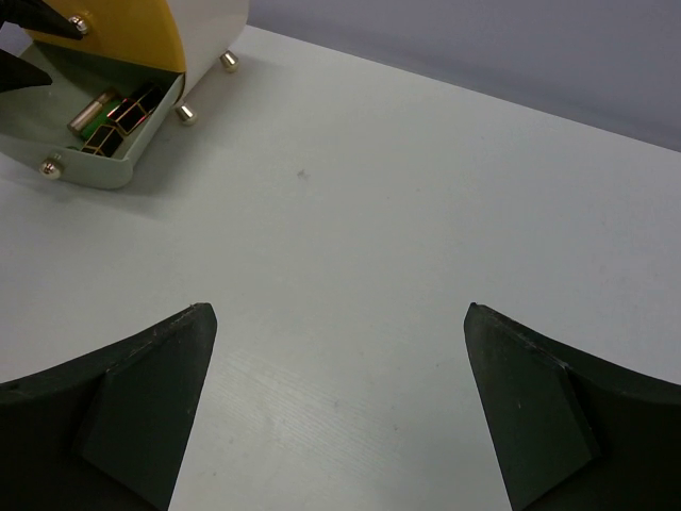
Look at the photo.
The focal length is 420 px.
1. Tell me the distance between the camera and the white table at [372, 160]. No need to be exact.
0.52 m
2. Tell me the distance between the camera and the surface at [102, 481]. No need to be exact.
0.08 m
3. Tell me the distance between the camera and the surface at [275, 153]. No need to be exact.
0.53 m
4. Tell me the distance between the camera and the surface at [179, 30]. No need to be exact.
0.44 m
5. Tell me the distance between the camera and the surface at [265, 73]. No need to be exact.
0.62 m
